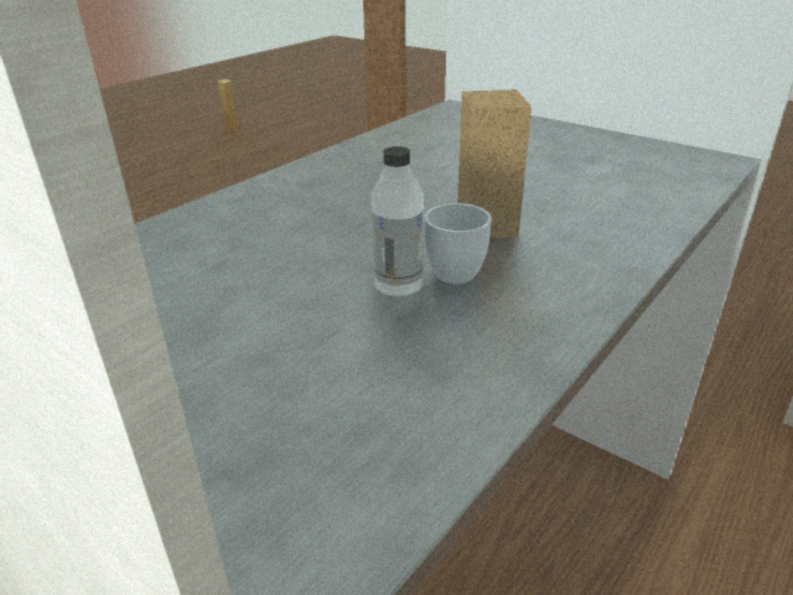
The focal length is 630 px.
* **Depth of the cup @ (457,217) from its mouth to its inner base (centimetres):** 7.1
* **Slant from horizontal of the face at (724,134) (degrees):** 90
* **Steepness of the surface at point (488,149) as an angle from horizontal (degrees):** 90
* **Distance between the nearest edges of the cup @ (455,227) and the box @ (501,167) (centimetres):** 5.7
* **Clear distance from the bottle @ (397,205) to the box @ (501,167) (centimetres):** 11.9
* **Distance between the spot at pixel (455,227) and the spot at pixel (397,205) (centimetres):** 13.4
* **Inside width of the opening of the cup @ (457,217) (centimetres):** 7.3
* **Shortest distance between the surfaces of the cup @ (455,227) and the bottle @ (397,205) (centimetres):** 0.5
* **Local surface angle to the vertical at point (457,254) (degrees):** 6
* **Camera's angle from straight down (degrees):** 58
